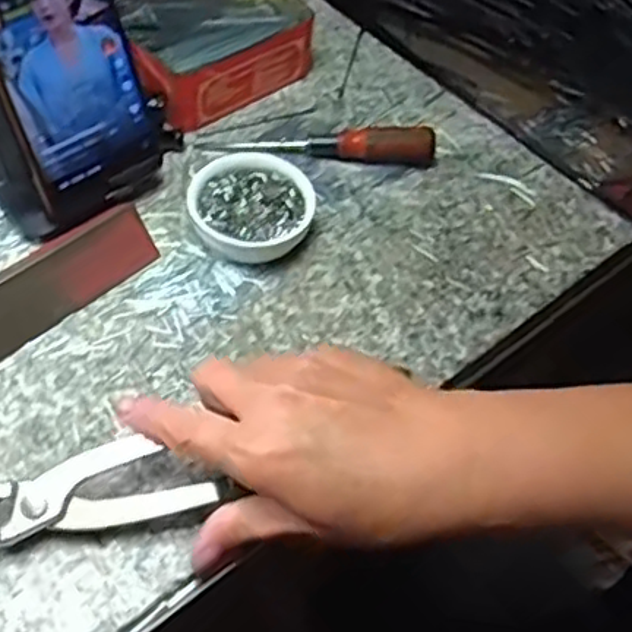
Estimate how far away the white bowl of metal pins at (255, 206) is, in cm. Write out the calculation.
Edges: (184, 208), (316, 208)
Real size ≈ 7.8 cm
Apparent size = 316 - 184 = 132 px
Focal length ≈ 830 px
Depth = focal length * real size / apparent size = 830 * 7.8 / 132 = 49.0 cm
